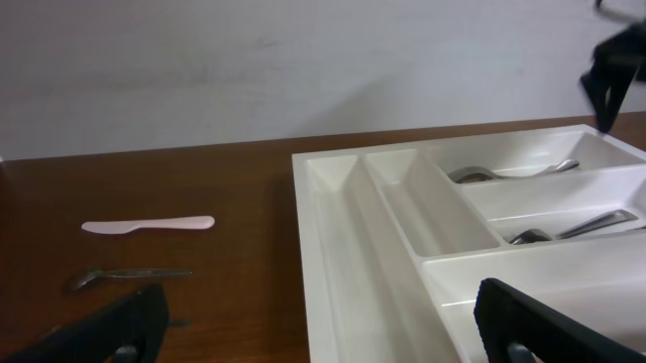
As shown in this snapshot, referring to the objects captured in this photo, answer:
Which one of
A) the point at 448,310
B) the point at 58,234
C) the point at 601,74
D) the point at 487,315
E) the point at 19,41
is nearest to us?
the point at 487,315

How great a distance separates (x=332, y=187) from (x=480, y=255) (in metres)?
0.222

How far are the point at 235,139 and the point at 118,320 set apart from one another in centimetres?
55.3

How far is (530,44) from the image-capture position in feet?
1.843

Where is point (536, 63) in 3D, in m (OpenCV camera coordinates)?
(0.378, -0.212, 0.576)

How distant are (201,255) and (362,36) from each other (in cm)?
41.6

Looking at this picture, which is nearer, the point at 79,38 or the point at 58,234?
the point at 58,234

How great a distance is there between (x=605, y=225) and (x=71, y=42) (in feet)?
2.523

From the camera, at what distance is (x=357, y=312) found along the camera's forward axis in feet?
0.943

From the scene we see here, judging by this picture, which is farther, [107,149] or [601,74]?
[107,149]

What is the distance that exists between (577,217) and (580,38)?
1.243 feet

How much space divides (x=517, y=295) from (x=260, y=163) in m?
0.478

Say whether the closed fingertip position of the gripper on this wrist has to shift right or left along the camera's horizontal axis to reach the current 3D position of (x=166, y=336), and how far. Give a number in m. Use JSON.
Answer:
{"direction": "left", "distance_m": 0.132}

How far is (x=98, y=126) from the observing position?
1.877ft

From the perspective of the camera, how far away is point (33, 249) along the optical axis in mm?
378

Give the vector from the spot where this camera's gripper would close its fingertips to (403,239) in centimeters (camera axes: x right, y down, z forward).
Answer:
(7.2, 1.7, 19.7)

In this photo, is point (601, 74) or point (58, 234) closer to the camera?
point (601, 74)

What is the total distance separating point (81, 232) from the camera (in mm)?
401

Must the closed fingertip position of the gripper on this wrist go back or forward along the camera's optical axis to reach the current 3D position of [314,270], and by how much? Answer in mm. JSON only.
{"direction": "forward", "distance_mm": 168}

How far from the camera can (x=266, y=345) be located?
262 millimetres

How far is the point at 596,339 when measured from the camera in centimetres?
6.0

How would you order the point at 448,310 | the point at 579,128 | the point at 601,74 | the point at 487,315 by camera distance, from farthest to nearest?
the point at 579,128 → the point at 601,74 → the point at 448,310 → the point at 487,315

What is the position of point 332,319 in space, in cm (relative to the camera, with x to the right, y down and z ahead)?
(0.6, 9.5, 22.7)

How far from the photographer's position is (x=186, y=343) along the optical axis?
26.7 cm

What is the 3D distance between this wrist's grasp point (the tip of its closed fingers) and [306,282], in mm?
163

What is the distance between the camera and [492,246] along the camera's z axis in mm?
291

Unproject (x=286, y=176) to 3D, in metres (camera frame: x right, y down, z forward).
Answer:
(-0.056, -0.008, 0.490)
